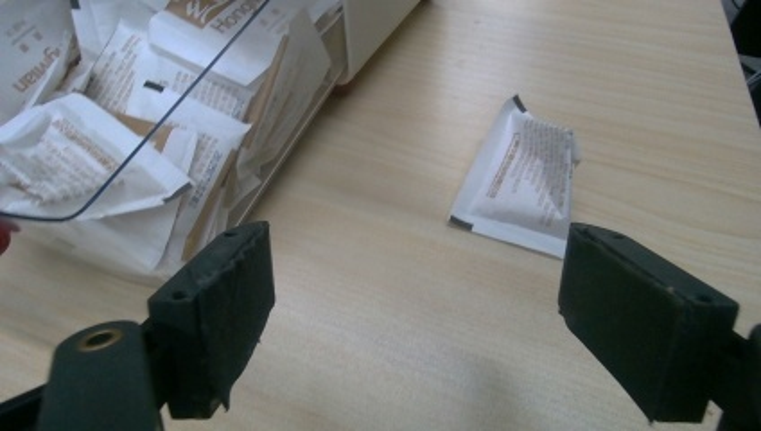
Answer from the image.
<question>width of the white printed sachet near (510, 207)?</question>
<answer>45 millimetres</answer>
<question>Give me the range from the camera to the white printed sachet near (510, 207).</question>
<answer>158 millimetres</answer>
